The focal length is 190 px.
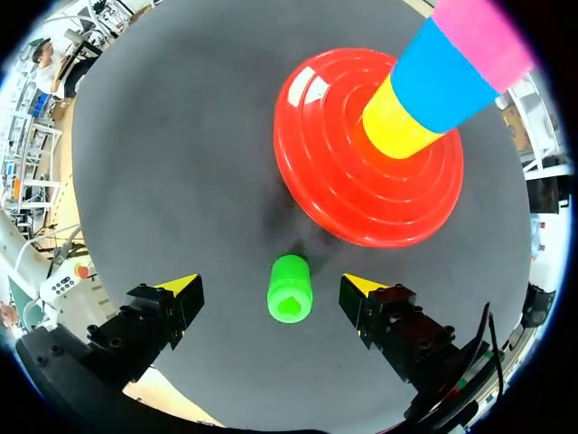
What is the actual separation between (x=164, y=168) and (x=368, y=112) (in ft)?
0.554

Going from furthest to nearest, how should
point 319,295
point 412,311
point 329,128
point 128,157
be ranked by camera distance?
point 128,157 → point 319,295 → point 329,128 → point 412,311

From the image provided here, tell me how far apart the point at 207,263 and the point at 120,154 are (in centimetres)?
16.8

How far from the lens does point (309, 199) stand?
11.2 cm

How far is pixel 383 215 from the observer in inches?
4.13

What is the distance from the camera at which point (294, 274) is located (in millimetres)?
100

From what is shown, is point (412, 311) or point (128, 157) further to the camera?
point (128, 157)

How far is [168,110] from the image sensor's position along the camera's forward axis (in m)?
0.151

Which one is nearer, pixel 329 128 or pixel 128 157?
pixel 329 128

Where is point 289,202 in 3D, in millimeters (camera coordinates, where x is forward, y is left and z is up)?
(136, -8, 7)

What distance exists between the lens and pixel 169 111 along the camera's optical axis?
150 millimetres

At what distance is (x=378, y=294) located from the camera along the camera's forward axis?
6.7 centimetres

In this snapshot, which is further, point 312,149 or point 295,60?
point 295,60

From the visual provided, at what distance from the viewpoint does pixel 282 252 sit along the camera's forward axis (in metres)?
0.137

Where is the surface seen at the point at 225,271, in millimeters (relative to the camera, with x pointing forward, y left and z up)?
(142, 42, -48)

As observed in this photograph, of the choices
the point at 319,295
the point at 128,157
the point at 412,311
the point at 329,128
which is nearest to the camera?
the point at 412,311

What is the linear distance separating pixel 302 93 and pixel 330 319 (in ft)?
0.558

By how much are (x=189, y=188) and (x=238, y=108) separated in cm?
7.8

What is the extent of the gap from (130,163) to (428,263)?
0.305 meters

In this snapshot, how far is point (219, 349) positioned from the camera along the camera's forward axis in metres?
0.144

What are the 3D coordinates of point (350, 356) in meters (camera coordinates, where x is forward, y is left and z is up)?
(0.128, -0.066, -0.133)

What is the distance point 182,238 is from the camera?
14.7 cm

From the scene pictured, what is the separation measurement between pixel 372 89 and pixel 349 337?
7.77 inches
